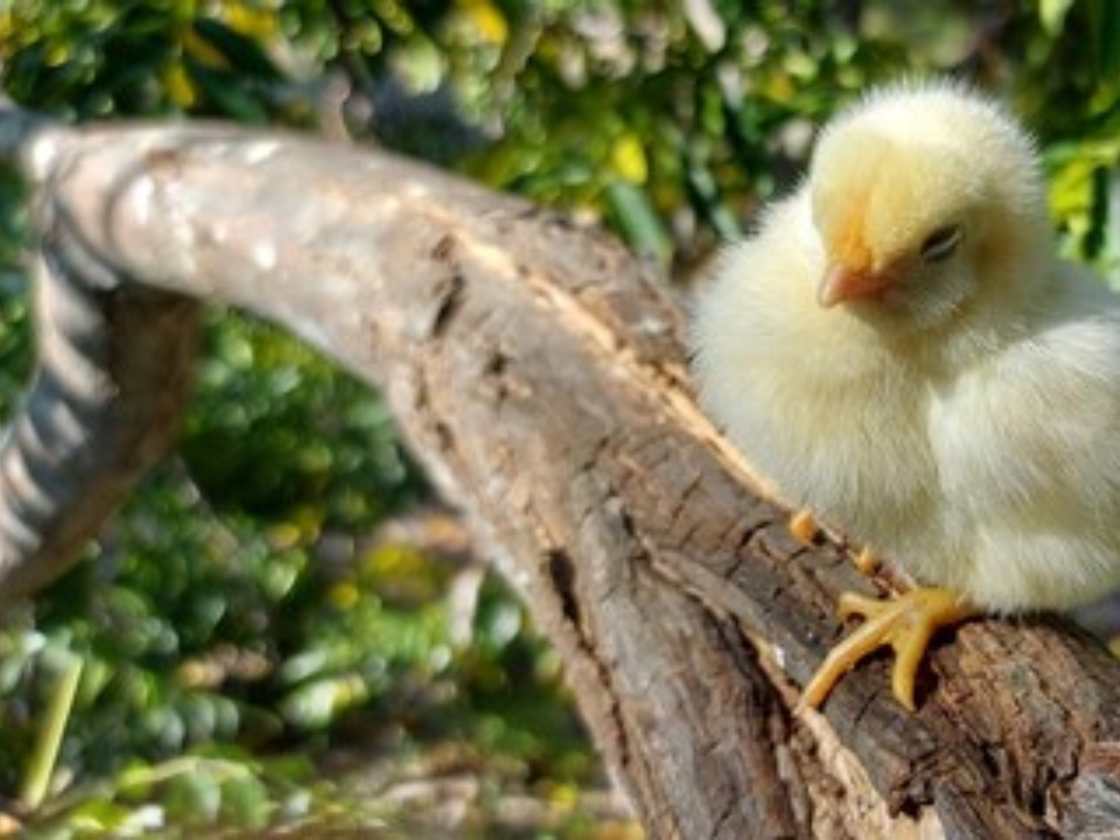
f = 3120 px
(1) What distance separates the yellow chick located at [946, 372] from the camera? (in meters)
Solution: 0.466m or so.
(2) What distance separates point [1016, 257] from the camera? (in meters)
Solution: 0.466m or so.
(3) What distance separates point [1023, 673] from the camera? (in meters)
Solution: 0.463m or so.
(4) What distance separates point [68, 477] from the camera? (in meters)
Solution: 0.684m or so.
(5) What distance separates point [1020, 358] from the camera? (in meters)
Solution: 0.465m or so.
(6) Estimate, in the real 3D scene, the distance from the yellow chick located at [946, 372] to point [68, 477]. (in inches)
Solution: Estimated: 11.4in.
